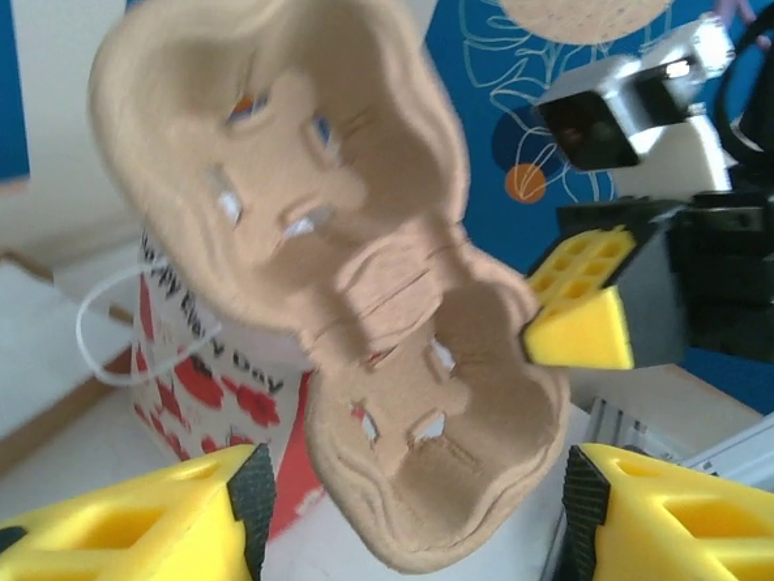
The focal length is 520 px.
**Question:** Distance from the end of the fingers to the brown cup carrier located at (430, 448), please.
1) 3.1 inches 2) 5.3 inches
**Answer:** 2

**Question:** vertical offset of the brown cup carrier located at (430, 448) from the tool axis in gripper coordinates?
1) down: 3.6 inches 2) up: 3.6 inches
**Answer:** 1

